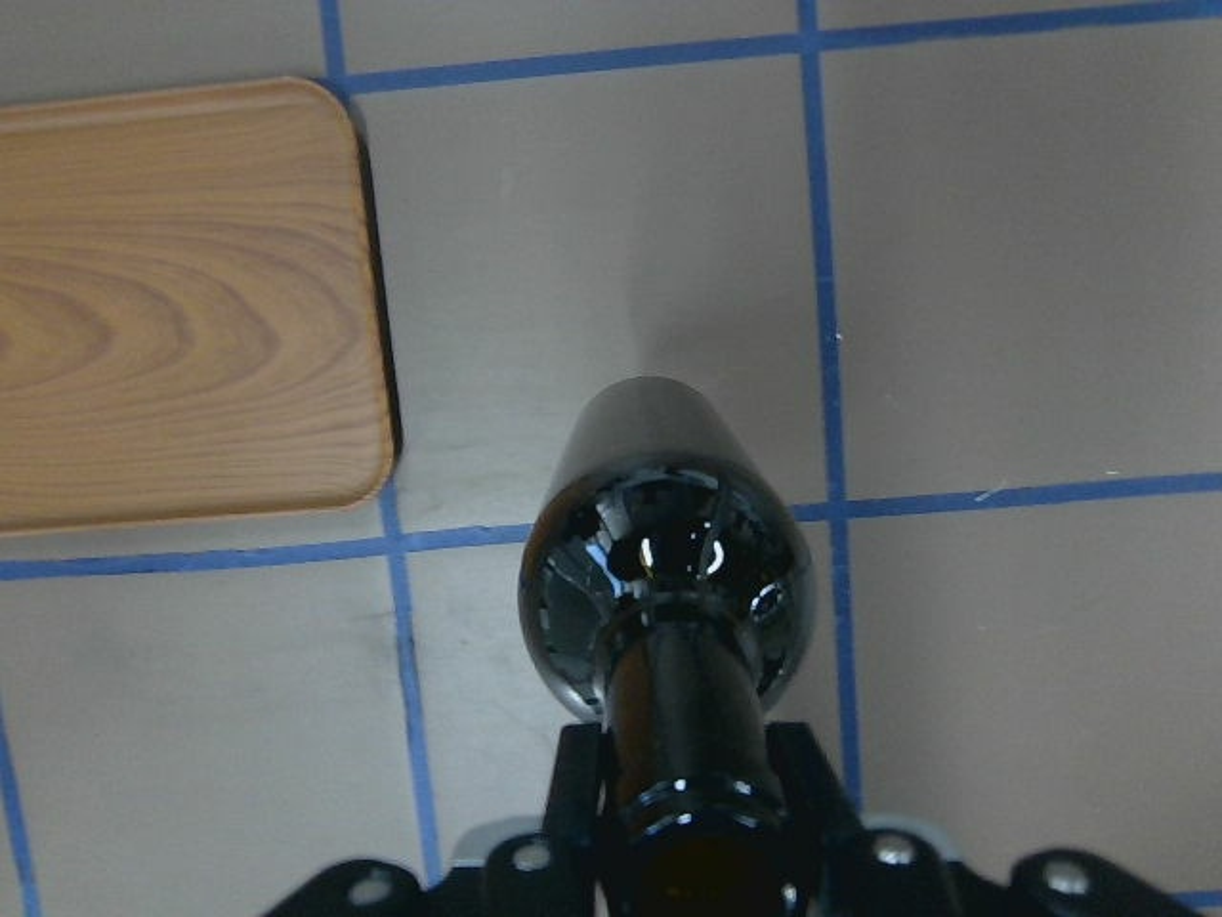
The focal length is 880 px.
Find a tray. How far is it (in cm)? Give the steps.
Pixel: (170, 306)
Endpoints: (170, 91), (202, 516)
Span in pixels = sqrt((202 - 170)^2 + (516 - 91)^2) = 426 px
Physical span: about 22.3 cm
Depth = focal length * physical span / span in pixels = 880 * 22.3 / 426 = 46.1 cm
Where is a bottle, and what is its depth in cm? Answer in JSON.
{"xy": [663, 572], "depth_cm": 19.0}
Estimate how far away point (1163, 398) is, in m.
0.46
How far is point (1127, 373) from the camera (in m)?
0.46
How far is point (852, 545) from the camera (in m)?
0.48
